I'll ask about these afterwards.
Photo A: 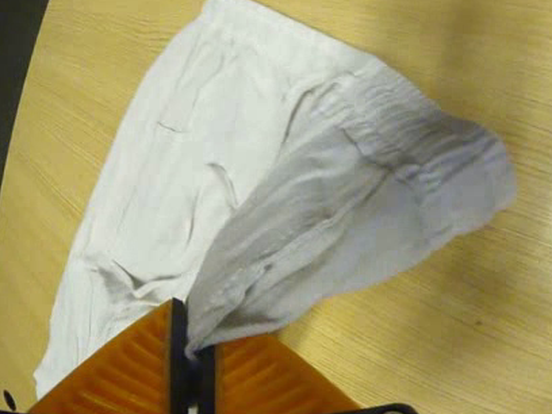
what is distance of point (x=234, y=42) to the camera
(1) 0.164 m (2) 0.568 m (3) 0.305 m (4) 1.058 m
3

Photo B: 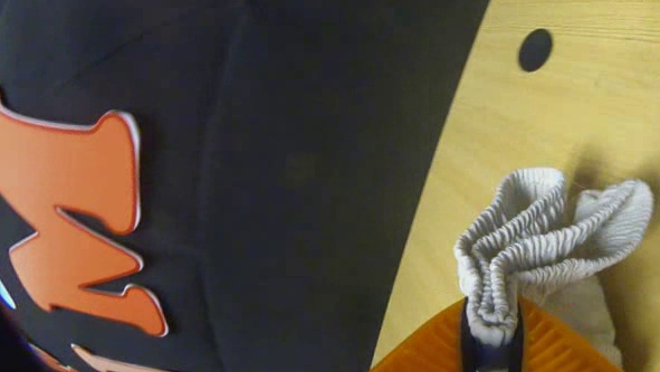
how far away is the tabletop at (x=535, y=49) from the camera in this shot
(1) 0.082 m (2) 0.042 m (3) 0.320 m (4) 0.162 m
3

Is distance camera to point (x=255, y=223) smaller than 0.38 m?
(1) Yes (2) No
2

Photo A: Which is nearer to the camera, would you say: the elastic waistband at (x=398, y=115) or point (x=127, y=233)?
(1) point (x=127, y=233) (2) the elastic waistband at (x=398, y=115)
2

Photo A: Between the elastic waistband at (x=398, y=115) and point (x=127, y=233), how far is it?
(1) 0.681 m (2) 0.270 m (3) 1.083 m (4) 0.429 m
2

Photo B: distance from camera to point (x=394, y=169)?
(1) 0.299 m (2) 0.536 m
2

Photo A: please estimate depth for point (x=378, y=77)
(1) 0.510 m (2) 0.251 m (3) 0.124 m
2

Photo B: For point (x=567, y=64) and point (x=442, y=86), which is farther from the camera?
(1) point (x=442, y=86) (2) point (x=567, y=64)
1

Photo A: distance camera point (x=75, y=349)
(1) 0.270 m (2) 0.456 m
2

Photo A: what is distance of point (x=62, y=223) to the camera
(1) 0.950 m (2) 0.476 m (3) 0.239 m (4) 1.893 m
2

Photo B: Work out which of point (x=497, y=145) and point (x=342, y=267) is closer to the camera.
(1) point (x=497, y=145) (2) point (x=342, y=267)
1

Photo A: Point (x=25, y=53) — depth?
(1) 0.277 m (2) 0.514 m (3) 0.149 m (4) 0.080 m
2

